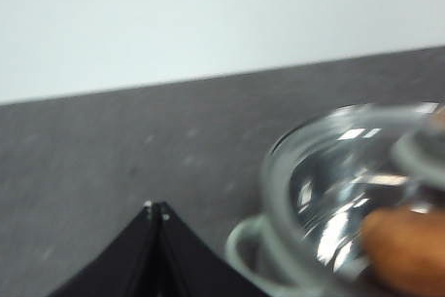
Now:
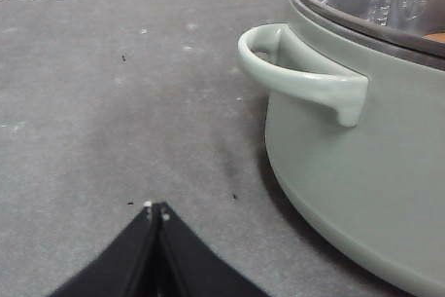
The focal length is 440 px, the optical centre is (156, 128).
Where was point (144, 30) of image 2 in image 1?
[151, 136]
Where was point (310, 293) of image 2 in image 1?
out of view
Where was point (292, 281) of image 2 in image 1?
out of view
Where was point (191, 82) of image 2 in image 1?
[193, 199]
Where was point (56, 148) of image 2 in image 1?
hidden
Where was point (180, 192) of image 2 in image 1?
out of view
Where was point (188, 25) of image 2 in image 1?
[188, 130]
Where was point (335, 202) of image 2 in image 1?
out of view
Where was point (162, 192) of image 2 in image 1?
out of view
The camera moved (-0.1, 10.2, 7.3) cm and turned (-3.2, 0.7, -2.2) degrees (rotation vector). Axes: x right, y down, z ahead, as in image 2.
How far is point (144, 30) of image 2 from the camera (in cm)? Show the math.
Match in image 1: (151, 136)
Lens distortion: small
With the camera's turn undone = (151, 136) rotated by (3.2, -0.7, 2.2) degrees = (146, 111)
Parallax in y = 111 - 30 = 81 px
Pixels from centre = 111 - 128 = -17 px
Depth = (focal length * move down - pixels from centre * move ahead) / parallax = (440 * 10.2 - (-17) * 7.3) / 81 = (4488 - (-124.1)) / 81 = 4612.1 / 81 = 56.9 cm
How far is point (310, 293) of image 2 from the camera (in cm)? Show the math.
Match in image 1: out of view, so can't triangulate
Estimated depth: about 23.9 cm
